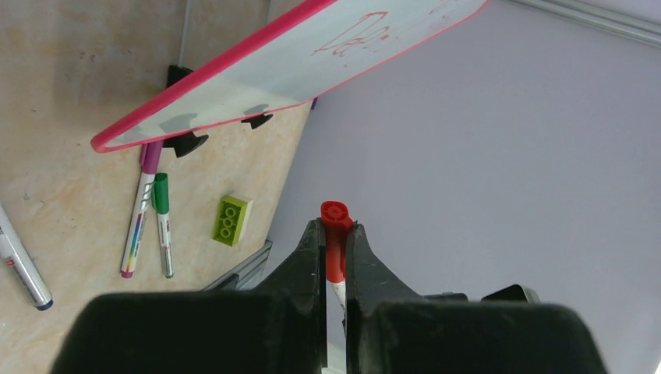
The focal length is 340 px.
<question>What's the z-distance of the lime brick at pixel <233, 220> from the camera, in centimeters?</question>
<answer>46.5 centimeters.</answer>
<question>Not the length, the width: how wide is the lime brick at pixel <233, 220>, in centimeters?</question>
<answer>Approximately 3.9 centimeters.</answer>
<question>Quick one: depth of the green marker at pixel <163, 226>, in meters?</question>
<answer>About 0.324 meters from the camera.</answer>
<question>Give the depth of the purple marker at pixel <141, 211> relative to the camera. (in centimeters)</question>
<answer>About 28.2 centimeters.</answer>
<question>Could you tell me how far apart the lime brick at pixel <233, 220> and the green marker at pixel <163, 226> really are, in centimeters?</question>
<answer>They're about 14.4 centimeters apart.</answer>
